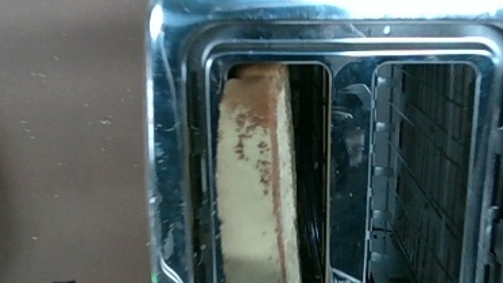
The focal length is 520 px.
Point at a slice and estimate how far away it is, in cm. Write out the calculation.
Position in the image: (256, 194)
Edge pixels: (221, 226), (295, 222)
Size in pixels = √((295 − 221)² + (226 − 222)²) = 74 px
Physical size ≈ 2.4 cm
Distance = focal length × physical size ÷ size in pixels = 520 × 2.4 ÷ 74 = 16.9 cm
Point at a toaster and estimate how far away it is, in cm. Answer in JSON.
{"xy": [406, 15], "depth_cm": 17.5}
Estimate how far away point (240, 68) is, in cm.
18.3
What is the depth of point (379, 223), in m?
0.296
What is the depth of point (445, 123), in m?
0.219
